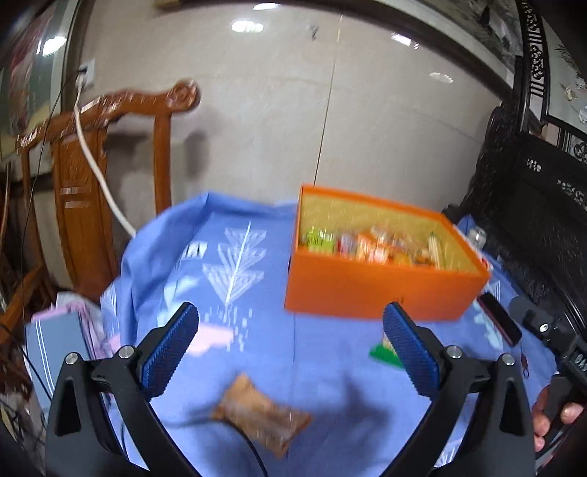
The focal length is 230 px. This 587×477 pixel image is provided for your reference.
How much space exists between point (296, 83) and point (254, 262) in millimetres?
389

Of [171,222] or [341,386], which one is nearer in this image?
[341,386]

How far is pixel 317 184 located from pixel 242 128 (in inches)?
8.91

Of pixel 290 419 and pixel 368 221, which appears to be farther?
pixel 368 221

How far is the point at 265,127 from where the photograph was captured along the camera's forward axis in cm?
45.8

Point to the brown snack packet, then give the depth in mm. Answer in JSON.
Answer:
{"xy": [259, 414], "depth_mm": 173}

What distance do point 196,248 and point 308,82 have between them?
0.421 m

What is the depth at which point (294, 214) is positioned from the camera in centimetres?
55.2

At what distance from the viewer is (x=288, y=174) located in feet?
1.727

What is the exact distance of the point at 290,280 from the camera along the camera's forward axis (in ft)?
0.921

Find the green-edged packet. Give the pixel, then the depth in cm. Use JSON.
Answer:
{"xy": [381, 352], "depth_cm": 26.0}

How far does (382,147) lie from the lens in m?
0.494

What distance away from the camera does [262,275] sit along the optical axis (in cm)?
37.7

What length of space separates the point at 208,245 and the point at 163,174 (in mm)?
165

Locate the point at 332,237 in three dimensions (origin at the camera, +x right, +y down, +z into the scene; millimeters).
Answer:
(75, -7, 395)

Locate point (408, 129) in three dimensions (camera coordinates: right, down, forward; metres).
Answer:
(0.301, -0.285, 0.466)

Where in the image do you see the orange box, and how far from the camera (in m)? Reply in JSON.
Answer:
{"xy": [381, 293], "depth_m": 0.281}

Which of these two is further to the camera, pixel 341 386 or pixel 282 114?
pixel 282 114

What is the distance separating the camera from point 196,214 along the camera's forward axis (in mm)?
439

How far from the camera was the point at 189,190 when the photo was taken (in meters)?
0.529
